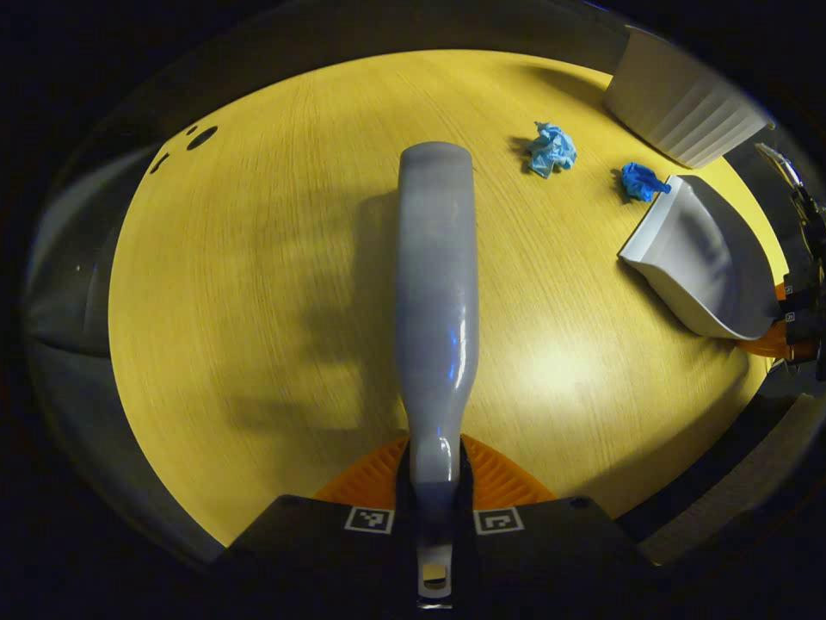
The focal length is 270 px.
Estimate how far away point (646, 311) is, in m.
0.183
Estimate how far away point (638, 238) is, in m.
0.195
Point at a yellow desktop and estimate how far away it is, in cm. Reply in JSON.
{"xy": [248, 283], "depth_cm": 15.8}
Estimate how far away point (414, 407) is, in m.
0.092
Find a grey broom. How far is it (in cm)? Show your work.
Location: (438, 275)
Edges: (398, 376), (474, 376)
Size in the image = 474 - 398 = 76 px
True size ≈ 2.7 cm
Distance from the camera = focal length * true size / size in the image = 270 * 2.7 / 76 = 9.6 cm
